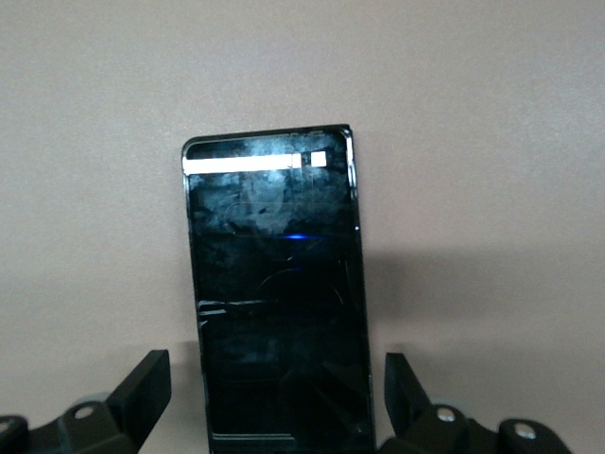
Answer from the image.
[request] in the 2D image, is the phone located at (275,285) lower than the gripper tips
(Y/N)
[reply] N.
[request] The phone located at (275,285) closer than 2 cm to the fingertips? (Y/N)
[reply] N.
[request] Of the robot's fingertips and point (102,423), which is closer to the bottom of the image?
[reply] Point (102,423).
